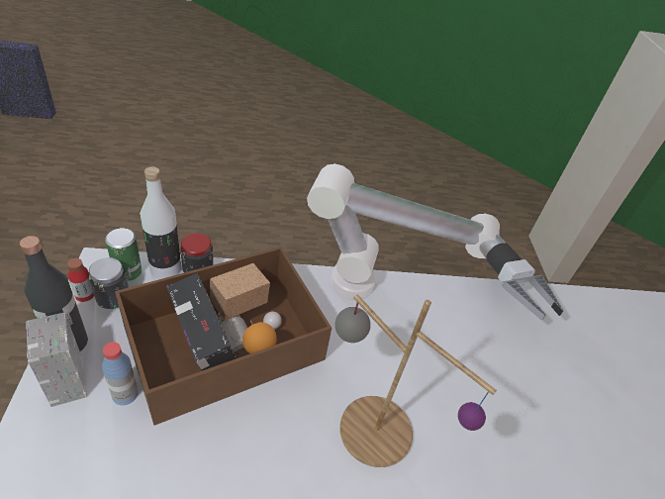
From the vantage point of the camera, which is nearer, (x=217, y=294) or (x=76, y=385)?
(x=76, y=385)

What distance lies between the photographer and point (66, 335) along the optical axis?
3.033 ft

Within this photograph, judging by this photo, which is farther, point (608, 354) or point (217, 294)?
point (608, 354)

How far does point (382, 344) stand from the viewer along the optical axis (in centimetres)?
120.2

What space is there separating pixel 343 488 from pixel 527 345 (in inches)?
23.31

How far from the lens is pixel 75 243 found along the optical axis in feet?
8.20

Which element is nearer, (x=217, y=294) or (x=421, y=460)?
(x=421, y=460)

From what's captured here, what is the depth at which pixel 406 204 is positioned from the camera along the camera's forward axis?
1.23 m

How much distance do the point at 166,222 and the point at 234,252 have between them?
1.46m

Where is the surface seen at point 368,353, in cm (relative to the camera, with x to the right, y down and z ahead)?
(8.4, 24.2, 117.7)

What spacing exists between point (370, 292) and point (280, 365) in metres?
0.34

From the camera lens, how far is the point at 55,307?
96.7 centimetres

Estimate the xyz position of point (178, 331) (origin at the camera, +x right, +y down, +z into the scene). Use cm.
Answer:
(-34.8, 18.5, 115.0)

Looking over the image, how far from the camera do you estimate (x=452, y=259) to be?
9.072 ft

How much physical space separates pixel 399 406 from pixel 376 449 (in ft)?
0.39

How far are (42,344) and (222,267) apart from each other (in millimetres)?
390

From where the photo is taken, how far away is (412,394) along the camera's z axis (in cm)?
111.6

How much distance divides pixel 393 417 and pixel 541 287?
51.6cm

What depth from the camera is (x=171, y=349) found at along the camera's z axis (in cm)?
111.3

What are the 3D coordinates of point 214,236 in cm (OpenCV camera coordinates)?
(-61.8, -7.0, 265.8)

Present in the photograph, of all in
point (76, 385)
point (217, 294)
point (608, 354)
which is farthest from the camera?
point (608, 354)

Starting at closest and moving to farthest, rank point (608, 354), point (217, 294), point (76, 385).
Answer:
point (76, 385) < point (217, 294) < point (608, 354)

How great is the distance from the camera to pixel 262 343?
102.2 centimetres
